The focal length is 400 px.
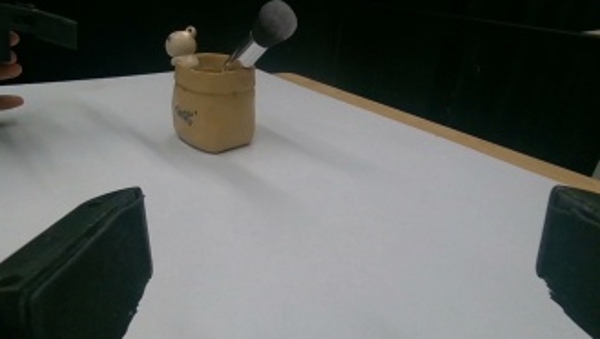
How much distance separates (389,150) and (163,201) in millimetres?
233

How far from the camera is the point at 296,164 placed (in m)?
0.36

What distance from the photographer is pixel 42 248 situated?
0.06m

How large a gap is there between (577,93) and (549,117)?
132 mm

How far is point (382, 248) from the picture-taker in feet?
0.86

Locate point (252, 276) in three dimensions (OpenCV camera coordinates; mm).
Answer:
(-27, 61, 227)

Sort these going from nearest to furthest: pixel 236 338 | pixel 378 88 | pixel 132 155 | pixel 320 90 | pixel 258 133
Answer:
pixel 236 338 → pixel 132 155 → pixel 258 133 → pixel 320 90 → pixel 378 88

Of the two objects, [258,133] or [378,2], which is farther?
[378,2]

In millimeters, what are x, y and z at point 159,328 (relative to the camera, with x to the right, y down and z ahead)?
(-67, 77, 189)

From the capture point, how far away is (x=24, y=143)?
0.35 metres

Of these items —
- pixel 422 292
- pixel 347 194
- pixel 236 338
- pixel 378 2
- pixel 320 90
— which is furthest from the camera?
pixel 378 2

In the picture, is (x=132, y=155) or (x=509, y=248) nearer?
(x=509, y=248)

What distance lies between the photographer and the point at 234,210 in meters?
0.29

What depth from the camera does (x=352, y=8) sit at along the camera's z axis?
54.12 inches

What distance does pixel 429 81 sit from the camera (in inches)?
57.65

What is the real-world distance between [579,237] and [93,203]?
0.10m

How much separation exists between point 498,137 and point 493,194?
1.59 metres

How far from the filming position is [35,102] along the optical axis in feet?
1.47

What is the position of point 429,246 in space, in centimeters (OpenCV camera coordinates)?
(8.8, 5.3, 26.7)

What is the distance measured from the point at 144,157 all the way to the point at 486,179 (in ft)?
1.03

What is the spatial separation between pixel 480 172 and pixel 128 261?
0.37 metres

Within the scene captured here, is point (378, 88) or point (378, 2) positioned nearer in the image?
point (378, 2)

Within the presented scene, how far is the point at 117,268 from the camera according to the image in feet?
0.24
